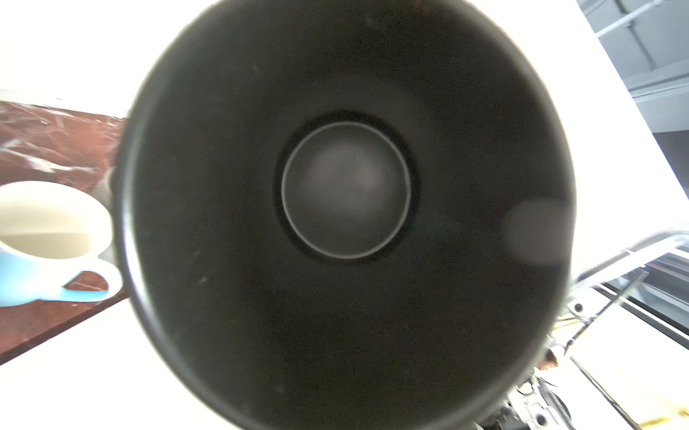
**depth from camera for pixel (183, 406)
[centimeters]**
Depth: 30.7cm.

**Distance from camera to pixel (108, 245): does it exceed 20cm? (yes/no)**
yes

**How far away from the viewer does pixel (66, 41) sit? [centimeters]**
36.4cm from the camera.

